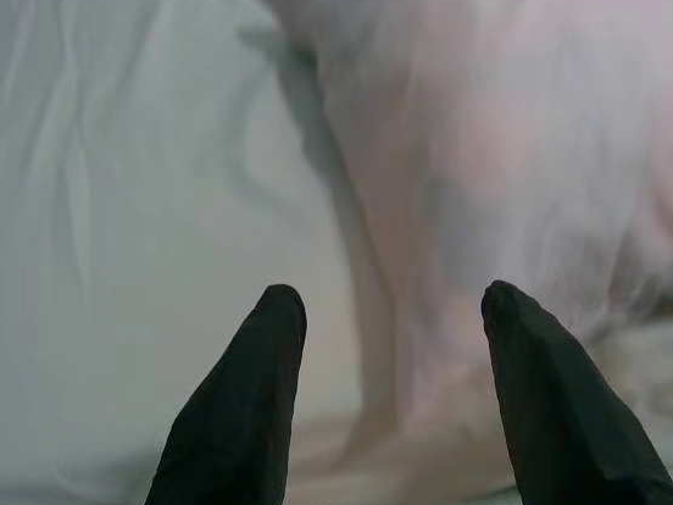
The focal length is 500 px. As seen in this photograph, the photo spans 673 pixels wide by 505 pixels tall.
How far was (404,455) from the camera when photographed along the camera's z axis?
1.043ft

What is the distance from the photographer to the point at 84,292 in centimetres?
37.2

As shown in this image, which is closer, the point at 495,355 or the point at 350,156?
the point at 495,355

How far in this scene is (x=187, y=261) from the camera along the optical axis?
37.9 centimetres

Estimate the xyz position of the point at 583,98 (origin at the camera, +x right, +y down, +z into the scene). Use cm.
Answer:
(13.3, -8.3, 26.0)

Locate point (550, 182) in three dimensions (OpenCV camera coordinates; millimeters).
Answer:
(110, -36, 251)

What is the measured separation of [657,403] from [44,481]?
1.364ft

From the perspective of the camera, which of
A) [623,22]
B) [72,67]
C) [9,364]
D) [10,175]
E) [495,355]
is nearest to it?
[495,355]

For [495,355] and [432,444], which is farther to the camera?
[432,444]

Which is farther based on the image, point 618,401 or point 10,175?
point 10,175

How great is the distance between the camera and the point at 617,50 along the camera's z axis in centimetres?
27.1

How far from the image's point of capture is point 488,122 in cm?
26.2

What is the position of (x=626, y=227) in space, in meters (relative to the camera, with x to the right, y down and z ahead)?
(0.154, -0.013, 0.258)

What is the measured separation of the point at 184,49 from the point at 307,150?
217 millimetres

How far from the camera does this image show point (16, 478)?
33.1 centimetres

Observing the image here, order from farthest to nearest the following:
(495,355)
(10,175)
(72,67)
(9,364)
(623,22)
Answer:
1. (72,67)
2. (10,175)
3. (9,364)
4. (623,22)
5. (495,355)

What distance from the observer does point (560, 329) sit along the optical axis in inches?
3.21

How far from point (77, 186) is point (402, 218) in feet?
0.98

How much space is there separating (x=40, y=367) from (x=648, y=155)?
1.301 feet

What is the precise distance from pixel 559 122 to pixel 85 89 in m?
0.45

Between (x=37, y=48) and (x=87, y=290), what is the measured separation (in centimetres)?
33.4

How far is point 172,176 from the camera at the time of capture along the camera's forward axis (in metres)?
0.43

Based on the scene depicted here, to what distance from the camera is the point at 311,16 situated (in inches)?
15.97
